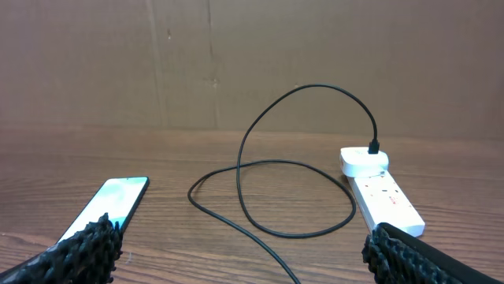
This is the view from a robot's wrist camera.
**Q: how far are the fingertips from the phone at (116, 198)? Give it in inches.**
Looks like 15 in.

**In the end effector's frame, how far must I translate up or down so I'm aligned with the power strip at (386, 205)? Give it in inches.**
It's 6 in down.

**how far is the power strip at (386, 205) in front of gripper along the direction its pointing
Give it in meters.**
0.20 m in the pointing direction.

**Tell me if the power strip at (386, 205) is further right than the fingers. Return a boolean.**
true

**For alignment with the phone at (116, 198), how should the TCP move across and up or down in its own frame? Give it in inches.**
Shift 8 in left and 7 in down.

